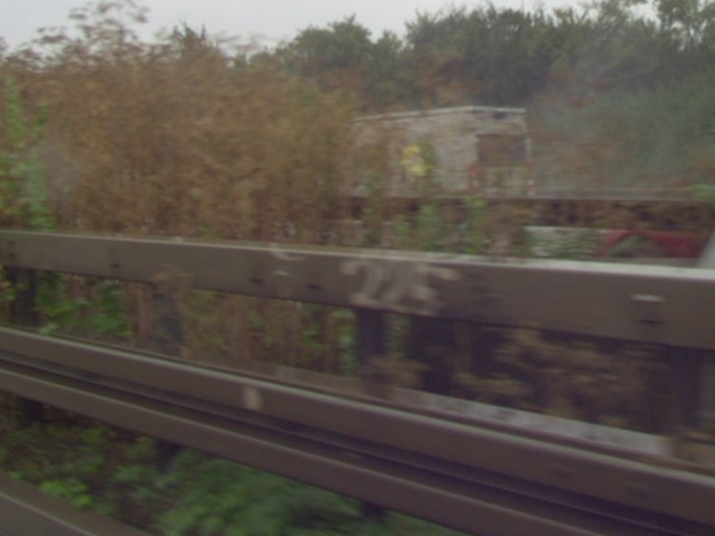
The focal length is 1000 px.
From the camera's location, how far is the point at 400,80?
597cm

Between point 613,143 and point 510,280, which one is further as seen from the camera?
point 510,280

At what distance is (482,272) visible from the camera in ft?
17.6

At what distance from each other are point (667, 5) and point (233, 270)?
89.3 ft

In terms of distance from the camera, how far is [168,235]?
203 inches

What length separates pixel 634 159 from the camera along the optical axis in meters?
5.50

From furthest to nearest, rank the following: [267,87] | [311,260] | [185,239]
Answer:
[267,87], [311,260], [185,239]

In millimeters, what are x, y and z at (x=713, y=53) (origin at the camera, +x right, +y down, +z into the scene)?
(11267, -6583, 30272)

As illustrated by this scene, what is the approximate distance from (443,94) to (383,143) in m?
0.44

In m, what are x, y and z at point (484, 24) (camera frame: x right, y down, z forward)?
(4.65, -8.66, 35.64)

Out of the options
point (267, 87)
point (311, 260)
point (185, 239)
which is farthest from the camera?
point (267, 87)

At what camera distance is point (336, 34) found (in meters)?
41.9

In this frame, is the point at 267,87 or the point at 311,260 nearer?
the point at 311,260

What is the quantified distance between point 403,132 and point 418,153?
0.88ft

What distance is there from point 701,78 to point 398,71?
27264mm

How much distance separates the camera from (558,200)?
10.5 ft

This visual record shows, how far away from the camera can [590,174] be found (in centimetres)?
544

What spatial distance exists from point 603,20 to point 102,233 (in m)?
28.9

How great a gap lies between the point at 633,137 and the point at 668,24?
2769 cm

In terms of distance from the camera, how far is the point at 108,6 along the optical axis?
21.6 feet

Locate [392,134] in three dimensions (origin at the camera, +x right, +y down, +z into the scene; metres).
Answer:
(0.21, -0.76, 5.76)

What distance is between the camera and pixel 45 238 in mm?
5321

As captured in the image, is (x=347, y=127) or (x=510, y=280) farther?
(x=510, y=280)
